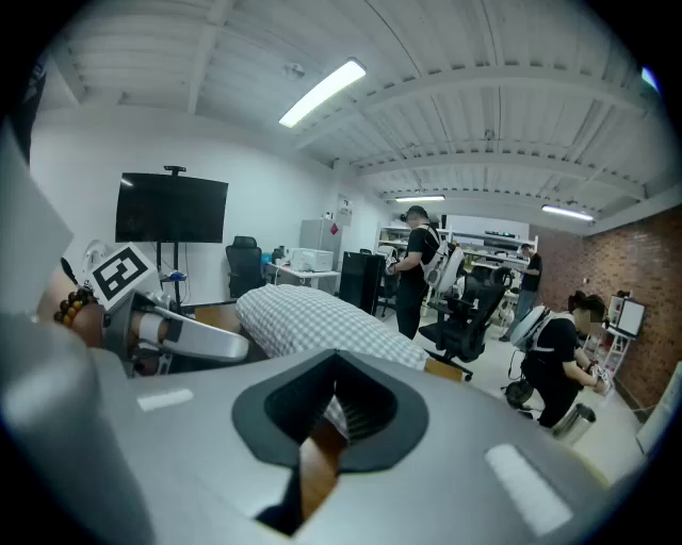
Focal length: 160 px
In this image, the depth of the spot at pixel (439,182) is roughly 3.03 meters.
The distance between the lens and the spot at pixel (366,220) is 3.63 meters.
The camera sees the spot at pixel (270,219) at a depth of 2.20 meters.
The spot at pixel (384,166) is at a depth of 2.83 meters.
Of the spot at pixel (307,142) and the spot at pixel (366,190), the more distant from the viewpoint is the spot at pixel (366,190).
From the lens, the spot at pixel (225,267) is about 1.85 meters away.
